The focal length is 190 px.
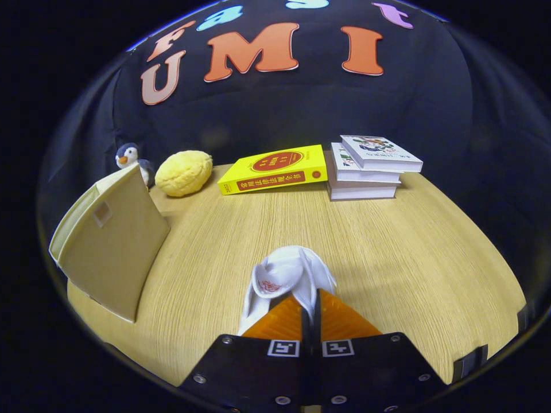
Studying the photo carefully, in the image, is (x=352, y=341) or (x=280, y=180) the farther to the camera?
(x=280, y=180)

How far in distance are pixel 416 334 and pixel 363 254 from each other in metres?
0.16

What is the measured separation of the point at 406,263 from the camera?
215 mm

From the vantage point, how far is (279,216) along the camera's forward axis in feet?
1.21

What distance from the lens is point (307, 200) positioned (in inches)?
16.20

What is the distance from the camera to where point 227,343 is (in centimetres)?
6.4

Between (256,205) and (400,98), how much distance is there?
0.67m

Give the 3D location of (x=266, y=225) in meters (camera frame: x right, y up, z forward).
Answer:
(-0.017, -0.039, 0.348)

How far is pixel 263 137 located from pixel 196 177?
12.91 inches

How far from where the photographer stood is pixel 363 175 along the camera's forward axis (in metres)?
0.36

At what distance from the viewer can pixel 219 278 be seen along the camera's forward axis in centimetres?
24.9

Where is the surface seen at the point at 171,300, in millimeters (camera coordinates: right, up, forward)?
(-166, -154, 217)

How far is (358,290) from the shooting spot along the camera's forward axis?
19.6cm

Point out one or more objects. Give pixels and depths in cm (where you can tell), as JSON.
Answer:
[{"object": "yellow book", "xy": [276, 169], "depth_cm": 42.5}, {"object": "white shoe", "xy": [288, 275]}, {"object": "wooden worktop", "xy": [396, 241], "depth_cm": 26.0}, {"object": "beige storage box", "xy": [109, 241]}]

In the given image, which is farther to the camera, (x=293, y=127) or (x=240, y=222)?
(x=293, y=127)

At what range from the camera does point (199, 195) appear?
49.5 centimetres

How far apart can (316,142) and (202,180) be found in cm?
42.6
